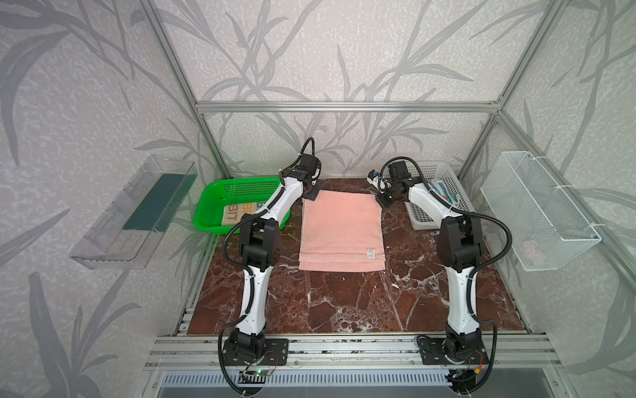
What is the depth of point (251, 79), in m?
0.90
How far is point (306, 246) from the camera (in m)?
0.99
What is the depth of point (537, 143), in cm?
82.2
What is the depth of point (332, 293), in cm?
87.6
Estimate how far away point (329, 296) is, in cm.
86.6
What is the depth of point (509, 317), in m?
0.82
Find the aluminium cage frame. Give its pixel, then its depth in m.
(203, 108), 0.955 m
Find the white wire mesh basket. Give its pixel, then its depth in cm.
(533, 229), 80.7 cm
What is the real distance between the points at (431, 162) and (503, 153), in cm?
41.3
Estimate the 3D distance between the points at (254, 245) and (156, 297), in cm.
46.5
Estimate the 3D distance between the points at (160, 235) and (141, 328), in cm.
32.3
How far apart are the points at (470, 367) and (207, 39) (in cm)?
131.7
